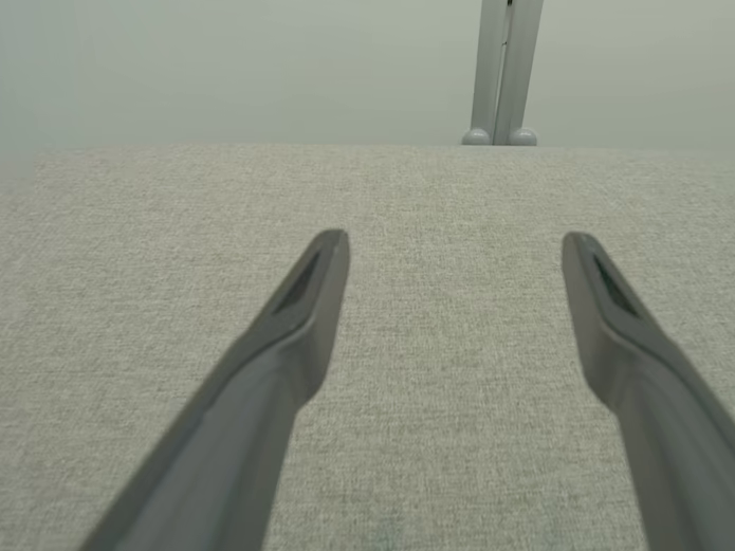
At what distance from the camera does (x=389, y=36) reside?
60.0 cm

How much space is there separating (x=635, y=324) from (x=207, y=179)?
0.298 metres

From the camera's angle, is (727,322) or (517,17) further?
(517,17)

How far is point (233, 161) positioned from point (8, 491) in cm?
22.7

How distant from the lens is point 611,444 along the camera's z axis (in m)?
0.175

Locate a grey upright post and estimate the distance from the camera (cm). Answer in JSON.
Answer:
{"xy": [511, 16], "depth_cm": 58.5}

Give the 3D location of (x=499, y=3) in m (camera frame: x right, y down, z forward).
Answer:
(0.157, -0.327, 0.575)

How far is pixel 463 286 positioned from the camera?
0.238 meters

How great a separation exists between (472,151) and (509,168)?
4.0 cm

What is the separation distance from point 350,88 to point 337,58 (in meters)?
0.040

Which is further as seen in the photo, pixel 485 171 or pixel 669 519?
pixel 485 171

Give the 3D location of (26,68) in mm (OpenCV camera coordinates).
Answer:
(-398, -244, 627)

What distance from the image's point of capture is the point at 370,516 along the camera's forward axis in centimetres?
16.5

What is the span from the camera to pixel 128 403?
7.91 inches

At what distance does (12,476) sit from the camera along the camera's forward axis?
7.22 inches

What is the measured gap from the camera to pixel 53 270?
26.3 centimetres

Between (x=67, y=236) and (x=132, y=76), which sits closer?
(x=67, y=236)

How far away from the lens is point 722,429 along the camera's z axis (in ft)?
0.196
